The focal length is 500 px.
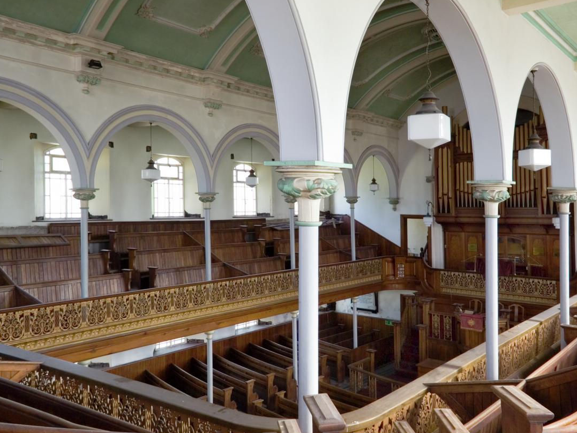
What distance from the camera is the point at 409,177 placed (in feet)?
55.2

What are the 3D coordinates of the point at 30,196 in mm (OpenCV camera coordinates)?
(-6194, -489, 12262)

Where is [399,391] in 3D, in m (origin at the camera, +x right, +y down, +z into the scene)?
(0.98, 1.52, 4.29)

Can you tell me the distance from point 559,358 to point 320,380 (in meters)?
5.34

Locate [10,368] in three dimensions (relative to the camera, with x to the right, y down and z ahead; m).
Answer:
(-2.21, 1.22, 4.09)

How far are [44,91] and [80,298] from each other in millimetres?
3408

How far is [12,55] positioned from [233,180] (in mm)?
9153

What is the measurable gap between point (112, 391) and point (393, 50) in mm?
11111

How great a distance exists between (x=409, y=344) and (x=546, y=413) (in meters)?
12.7

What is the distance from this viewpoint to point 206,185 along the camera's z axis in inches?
415

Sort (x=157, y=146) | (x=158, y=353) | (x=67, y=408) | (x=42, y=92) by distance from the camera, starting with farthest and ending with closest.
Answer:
(x=157, y=146)
(x=158, y=353)
(x=42, y=92)
(x=67, y=408)

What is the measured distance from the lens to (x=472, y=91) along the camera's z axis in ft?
18.2

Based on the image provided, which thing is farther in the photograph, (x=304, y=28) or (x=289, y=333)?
(x=289, y=333)

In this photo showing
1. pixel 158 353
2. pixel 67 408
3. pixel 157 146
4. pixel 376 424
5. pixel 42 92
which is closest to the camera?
pixel 67 408

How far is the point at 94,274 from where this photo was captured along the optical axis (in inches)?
393

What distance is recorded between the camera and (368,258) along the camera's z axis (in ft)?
44.4

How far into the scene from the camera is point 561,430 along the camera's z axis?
5.31 feet

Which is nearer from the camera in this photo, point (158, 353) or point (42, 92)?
point (42, 92)

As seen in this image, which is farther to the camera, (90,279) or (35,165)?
(35,165)

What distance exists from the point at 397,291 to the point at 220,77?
888 cm

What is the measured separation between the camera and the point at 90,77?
343 inches

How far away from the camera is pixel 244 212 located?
672 inches

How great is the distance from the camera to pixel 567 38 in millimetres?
7034
